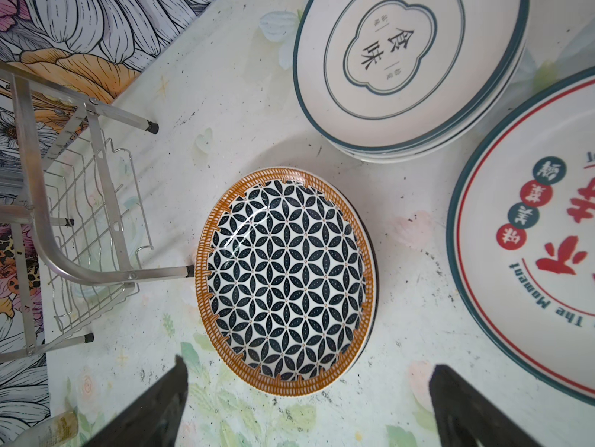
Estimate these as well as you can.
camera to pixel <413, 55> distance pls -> about 8.4 inches
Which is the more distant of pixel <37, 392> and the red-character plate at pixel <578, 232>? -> pixel <37, 392>
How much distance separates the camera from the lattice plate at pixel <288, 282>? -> about 10.6 inches
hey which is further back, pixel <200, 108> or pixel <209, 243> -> pixel <200, 108>
